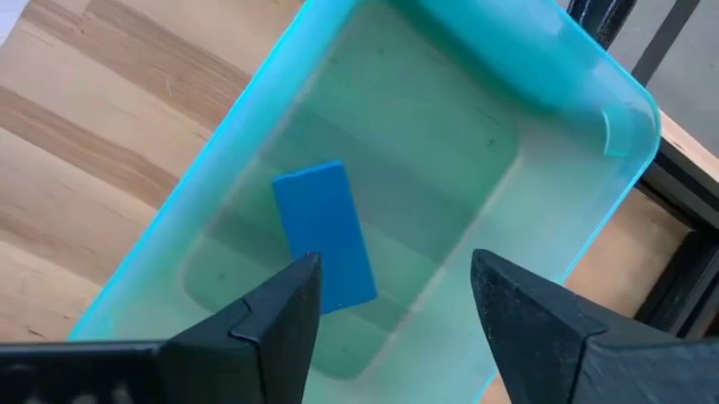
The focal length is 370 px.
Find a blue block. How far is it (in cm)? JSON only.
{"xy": [312, 194], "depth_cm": 14.7}
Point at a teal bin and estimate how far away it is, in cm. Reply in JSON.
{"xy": [483, 118], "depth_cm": 19.1}
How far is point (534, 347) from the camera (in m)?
0.073
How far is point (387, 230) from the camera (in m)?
0.190
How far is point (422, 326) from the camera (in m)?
0.202
